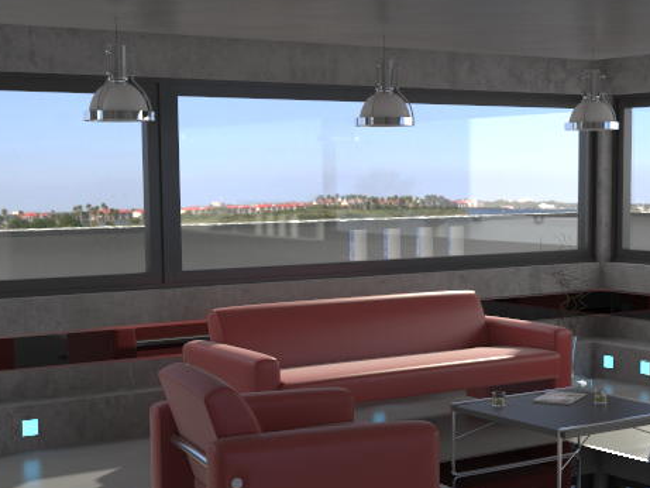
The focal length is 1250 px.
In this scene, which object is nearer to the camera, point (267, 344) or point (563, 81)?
point (267, 344)

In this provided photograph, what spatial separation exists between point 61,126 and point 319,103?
2.08 m

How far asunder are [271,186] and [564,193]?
300 centimetres

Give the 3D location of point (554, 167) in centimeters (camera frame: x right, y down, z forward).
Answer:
(204, -68, 1107)

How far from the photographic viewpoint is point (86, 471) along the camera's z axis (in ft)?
24.8

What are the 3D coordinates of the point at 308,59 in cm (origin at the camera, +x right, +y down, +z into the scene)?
(-12, -138, 953)

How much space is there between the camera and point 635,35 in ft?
26.3

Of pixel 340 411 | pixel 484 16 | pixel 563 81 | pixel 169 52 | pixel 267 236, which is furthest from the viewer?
pixel 563 81

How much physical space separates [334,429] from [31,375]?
3.72 meters

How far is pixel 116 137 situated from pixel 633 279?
187 inches

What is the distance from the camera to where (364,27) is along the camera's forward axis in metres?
7.53

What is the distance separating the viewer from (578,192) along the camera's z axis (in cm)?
1124

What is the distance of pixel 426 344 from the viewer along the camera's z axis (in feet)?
29.9

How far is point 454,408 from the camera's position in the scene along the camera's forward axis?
7.26 meters

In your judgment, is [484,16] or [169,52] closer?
[484,16]

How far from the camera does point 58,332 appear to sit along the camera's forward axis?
860 centimetres

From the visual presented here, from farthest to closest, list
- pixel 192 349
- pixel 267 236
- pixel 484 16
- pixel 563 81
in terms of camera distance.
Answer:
pixel 563 81 → pixel 267 236 → pixel 192 349 → pixel 484 16

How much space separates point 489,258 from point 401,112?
10.0 feet

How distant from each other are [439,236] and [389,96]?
2698 mm

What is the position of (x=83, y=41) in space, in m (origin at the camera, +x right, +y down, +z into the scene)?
(-1.62, -1.36, 8.61)

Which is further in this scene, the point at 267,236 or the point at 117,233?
the point at 267,236

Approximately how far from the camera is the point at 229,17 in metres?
7.05

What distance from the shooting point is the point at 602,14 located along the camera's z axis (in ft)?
22.8
